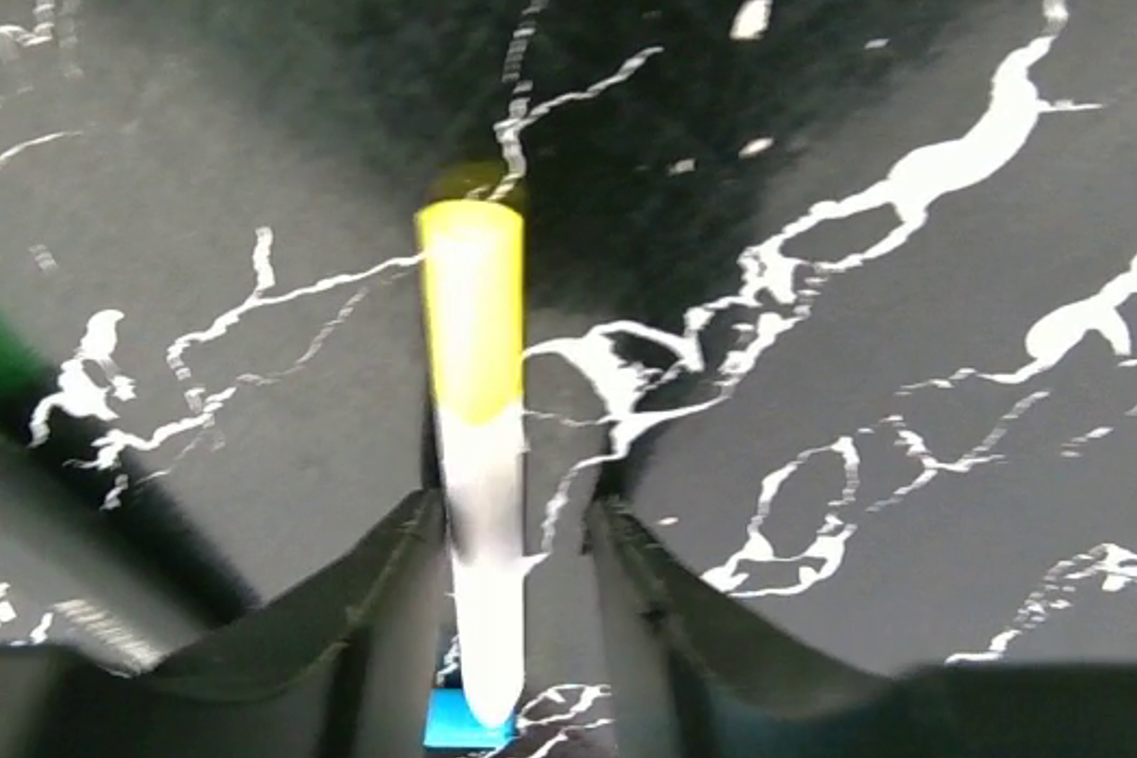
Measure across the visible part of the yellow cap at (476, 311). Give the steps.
True size ≈ 1.4 cm
Endpoints: (425, 311), (523, 311)
Size in the image = 523 - 425 = 98 px
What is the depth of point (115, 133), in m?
0.109
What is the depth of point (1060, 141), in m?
0.099
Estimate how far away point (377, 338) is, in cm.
12.8
